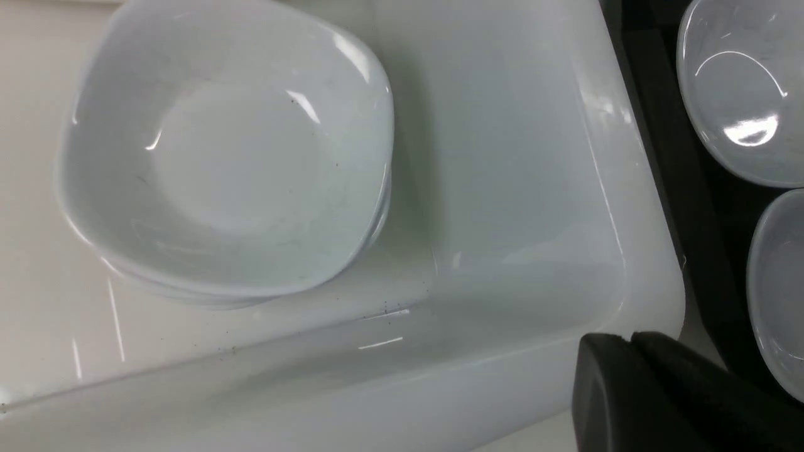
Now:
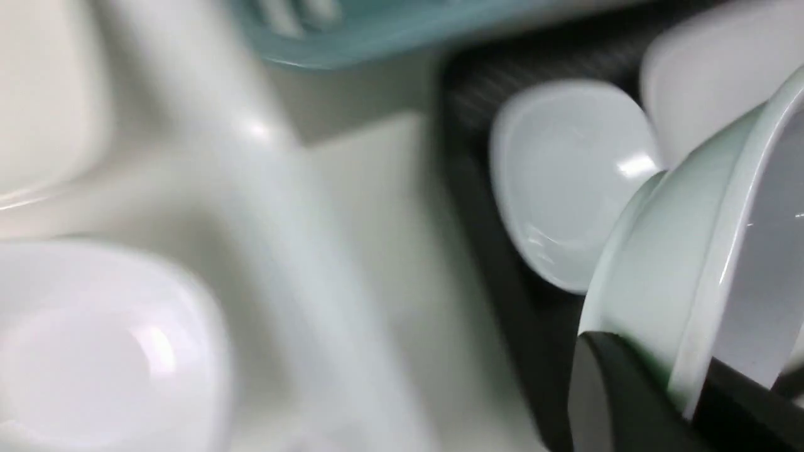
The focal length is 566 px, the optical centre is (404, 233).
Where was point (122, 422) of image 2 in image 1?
[271, 208]
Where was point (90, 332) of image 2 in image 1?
[249, 114]
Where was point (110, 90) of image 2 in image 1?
out of view
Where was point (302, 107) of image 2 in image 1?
out of view
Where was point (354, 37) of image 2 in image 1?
out of view
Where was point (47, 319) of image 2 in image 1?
[211, 94]
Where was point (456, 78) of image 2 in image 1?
out of view
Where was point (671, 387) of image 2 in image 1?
on the gripper
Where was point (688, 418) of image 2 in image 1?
on the gripper
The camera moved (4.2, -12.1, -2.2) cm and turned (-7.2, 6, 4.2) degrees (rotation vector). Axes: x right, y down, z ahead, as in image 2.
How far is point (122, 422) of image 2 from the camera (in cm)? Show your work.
Same point in image 1: (271, 208)
Lens distortion: small
Without the rotation = (271, 208) rotated by (7.2, -6, -4.2) degrees = (200, 147)
Shift in y = 147 - 422 = -275 px
Pixels from centre = 147 - 233 = -86 px
Depth = (focal length * move down - pixels from centre * move ahead) / shift = (566 * (-12.1) - (-86) * (-2.2)) / (-275) = (-6848.6 - 189.2) / (-275) = -7037.8 / (-275) = 25.6 cm
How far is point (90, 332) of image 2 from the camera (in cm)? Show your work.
Same point in image 1: (249, 114)
Lens distortion: small
Without the rotation = (249, 114) rotated by (7.2, -6, -4.2) degrees = (165, 46)
Shift in y = 46 - 332 = -286 px
Pixels from centre = 46 - 233 = -187 px
Depth = (focal length * move down - pixels from centre * move ahead) / shift = (566 * (-12.1) - (-187) * (-2.2)) / (-286) = (-6848.6 - 411.4) / (-286) = -7260 / (-286) = 25.4 cm
